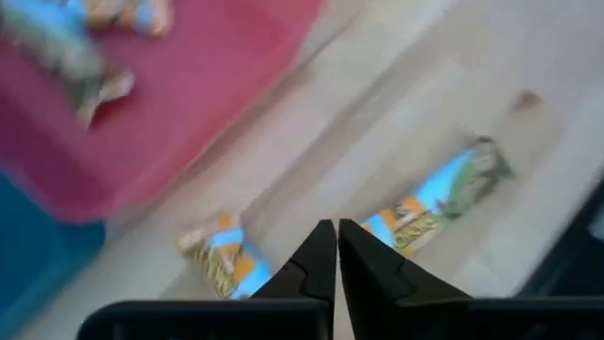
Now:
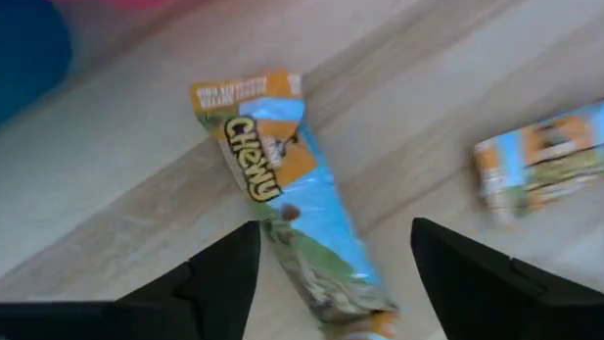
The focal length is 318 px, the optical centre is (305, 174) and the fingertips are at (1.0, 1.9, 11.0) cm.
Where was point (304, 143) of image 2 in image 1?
[247, 253]
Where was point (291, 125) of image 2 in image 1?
[236, 246]
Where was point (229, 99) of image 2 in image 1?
[198, 239]
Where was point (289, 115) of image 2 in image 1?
[234, 239]
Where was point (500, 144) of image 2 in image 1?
[372, 223]
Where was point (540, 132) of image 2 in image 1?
[394, 210]
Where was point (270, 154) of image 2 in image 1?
[227, 265]
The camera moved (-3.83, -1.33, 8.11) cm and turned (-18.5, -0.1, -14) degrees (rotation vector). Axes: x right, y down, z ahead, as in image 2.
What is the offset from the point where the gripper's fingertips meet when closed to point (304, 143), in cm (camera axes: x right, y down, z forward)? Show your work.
Match in image 1: (247, 253)
Lens distortion: small
Without the rotation = (247, 253) rotated by (18.5, 0.1, 14) degrees = (244, 134)
Disparity in x = 244 - 304 = -60 px
Pixels from centre = 244 - 305 = -61 px
Depth = (focal length * move right - pixels from centre * move ahead) / disparity = (318 * (-3.83) - (-61) * 8.11) / (-60) = (-1217.94 - (-494.71)) / (-60) = -723.23 / (-60) = 12.1 cm
Right of the camera = (x - centre x) * depth / focal length = (304 - 305) * 12.1 / 318 = 0.0 cm
Down from the camera = (y - centre y) * depth / focal length = (143 - 174) * 12.1 / 318 = -1.2 cm
Offset = (right, down, depth) - fingertips = (0.0, -1.2, 12.1) - (1.0, 1.9, 11.0) = (-1.0, -3.1, 1.1) cm
Between the fingers? no
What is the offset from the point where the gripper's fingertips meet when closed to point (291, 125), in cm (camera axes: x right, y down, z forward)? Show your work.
Match in image 1: (236, 246)
Lens distortion: small
Without the rotation = (236, 246) rotated by (18.5, 0.1, 14) degrees = (235, 125)
Disparity in x = 235 - 291 = -56 px
Pixels from centre = 235 - 305 = -70 px
Depth = (focal length * move right - pixels from centre * move ahead) / disparity = (318 * (-3.83) - (-70) * 8.11) / (-56) = (-1217.94 - (-567.7)) / (-56) = -650.24 / (-56) = 11.6 cm
Right of the camera = (x - centre x) * depth / focal length = (291 - 305) * 11.6 / 318 = -0.5 cm
Down from the camera = (y - centre y) * depth / focal length = (125 - 174) * 11.6 / 318 = -1.8 cm
Offset = (right, down, depth) - fingertips = (-0.5, -1.8, 11.6) - (1.0, 1.9, 11.0) = (-1.5, -3.7, 0.6) cm
Between the fingers? no
